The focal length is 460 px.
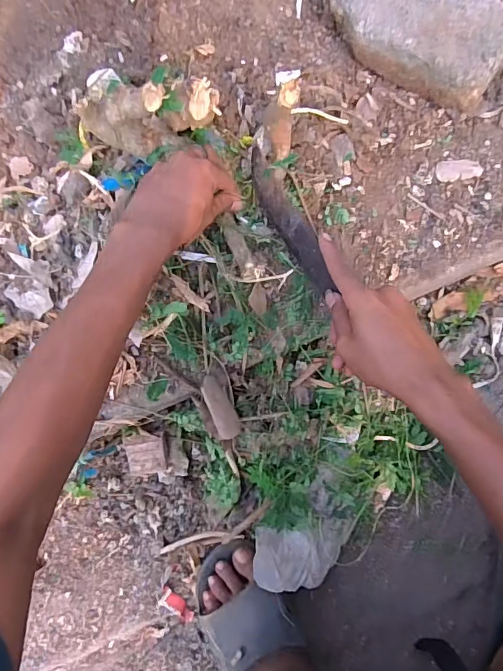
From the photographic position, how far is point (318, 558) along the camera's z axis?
53.9 cm

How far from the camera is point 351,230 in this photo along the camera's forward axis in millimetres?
526

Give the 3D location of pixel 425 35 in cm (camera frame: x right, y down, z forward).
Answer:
(18.4, -31.6, 48.3)

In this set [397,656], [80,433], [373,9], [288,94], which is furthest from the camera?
[397,656]

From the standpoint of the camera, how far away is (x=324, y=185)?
53.1cm

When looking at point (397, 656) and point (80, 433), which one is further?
point (397, 656)

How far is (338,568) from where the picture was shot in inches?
22.60

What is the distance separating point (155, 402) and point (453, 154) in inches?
17.48

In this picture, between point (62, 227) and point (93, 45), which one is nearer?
point (62, 227)

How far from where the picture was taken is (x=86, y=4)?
594 mm

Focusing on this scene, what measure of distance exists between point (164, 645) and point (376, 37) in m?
0.76

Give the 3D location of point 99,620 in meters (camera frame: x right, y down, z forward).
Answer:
(-0.194, 0.364, 0.594)

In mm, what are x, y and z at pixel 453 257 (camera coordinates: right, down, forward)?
(227, -88, 517)

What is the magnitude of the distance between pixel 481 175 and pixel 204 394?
39.8 cm

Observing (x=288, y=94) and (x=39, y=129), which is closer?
(x=288, y=94)

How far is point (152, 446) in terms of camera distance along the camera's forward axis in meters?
0.59

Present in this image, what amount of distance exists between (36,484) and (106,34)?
56.5cm

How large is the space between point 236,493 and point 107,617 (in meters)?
0.24

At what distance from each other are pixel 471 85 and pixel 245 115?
0.24 m

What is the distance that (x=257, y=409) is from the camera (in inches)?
21.61

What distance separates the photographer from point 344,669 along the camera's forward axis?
55.8 centimetres

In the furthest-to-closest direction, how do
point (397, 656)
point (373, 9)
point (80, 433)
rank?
point (397, 656) > point (373, 9) > point (80, 433)

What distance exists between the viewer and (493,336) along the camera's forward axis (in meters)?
0.60
